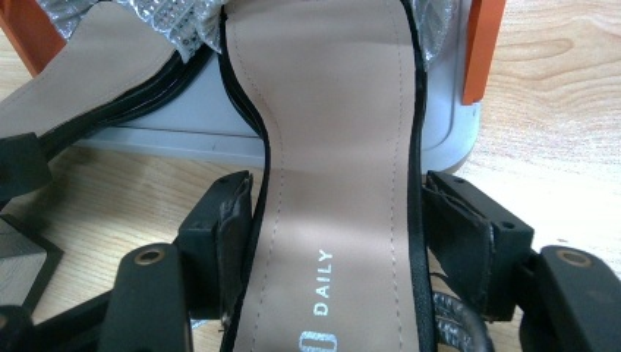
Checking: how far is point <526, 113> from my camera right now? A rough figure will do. roughly 5 inches
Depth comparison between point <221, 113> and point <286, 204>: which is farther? point <221, 113>
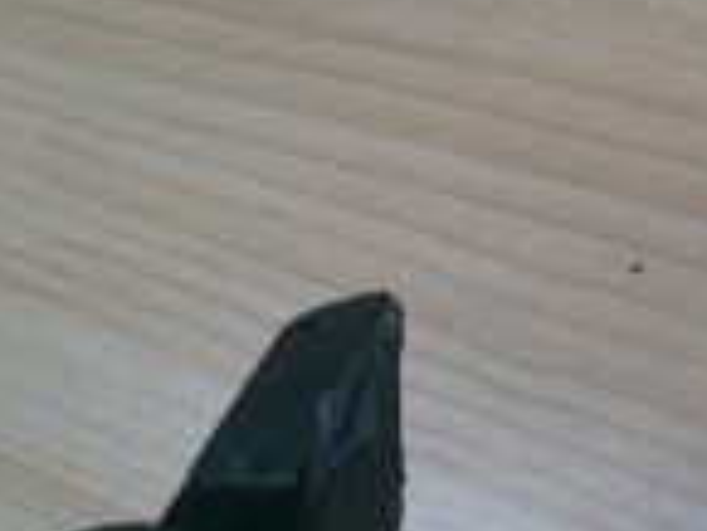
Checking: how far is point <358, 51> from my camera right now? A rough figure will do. roughly 8 inches
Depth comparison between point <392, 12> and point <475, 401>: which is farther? point <392, 12>
